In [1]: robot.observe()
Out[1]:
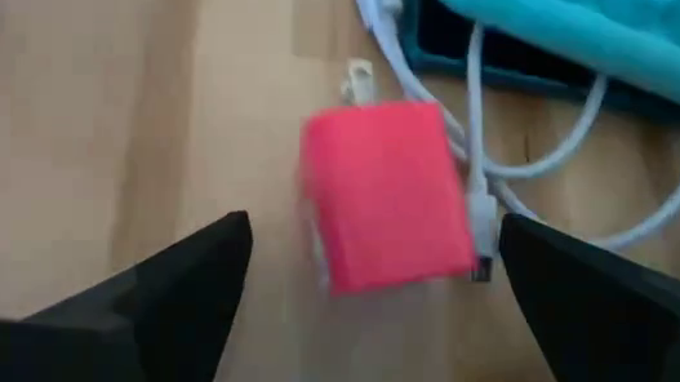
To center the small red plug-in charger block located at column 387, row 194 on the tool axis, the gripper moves 0.1 centimetres right and 1.5 centimetres up.
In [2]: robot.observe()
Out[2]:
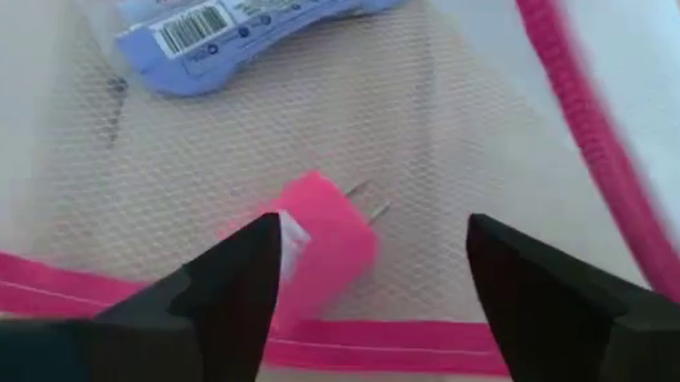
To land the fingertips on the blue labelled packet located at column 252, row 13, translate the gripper 4.7 centimetres left, 5.2 centimetres up and 9.0 centimetres forward.
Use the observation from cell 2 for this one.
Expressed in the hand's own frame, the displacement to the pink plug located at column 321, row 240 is 1.7 centimetres left, 2.4 centimetres down and 3.6 centimetres forward.
